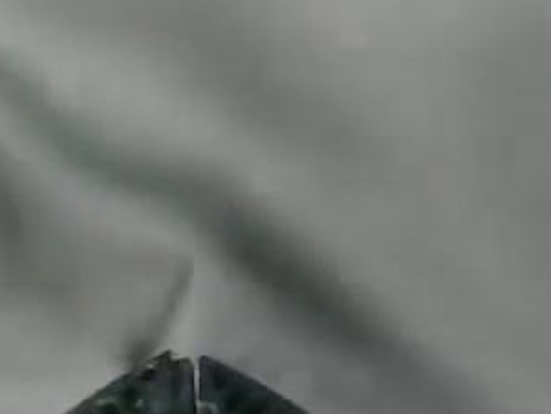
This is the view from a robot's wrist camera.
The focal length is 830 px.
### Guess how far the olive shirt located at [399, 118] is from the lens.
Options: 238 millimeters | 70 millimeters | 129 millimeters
129 millimeters

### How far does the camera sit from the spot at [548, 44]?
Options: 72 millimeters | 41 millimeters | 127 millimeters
127 millimeters

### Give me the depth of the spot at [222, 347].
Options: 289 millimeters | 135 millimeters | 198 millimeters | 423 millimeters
135 millimeters

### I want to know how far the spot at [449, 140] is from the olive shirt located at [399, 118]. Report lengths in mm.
8 millimeters

